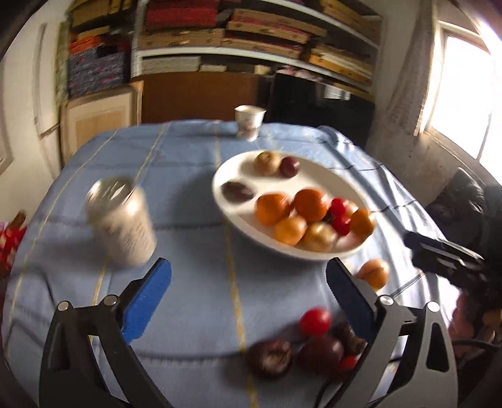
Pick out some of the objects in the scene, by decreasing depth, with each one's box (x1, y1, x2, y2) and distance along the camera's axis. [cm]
white paper cup: [235, 105, 266, 141]; 45.1 cm
dark purple fruit: [279, 157, 300, 178]; 34.6 cm
white oval plate: [212, 150, 366, 260]; 33.3 cm
dark purple fruit: [222, 181, 255, 202]; 26.8 cm
red cherry tomato: [329, 197, 347, 217]; 25.0 cm
red cherry tomato: [331, 215, 351, 236]; 24.3 cm
small orange fruit: [255, 193, 291, 226]; 23.1 cm
small orange fruit: [293, 189, 329, 223]; 22.5 cm
small orange fruit: [350, 208, 375, 239]; 21.5 cm
small orange fruit: [275, 215, 307, 246]; 20.9 cm
small orange fruit: [355, 259, 389, 291]; 19.1 cm
red cherry tomato: [298, 307, 331, 336]; 14.9 cm
silver beverage can: [86, 177, 157, 266]; 14.0 cm
dark purple fruit: [332, 322, 366, 355]; 12.9 cm
dark purple fruit: [245, 339, 293, 379]; 12.4 cm
dark purple fruit: [297, 336, 344, 377]; 11.6 cm

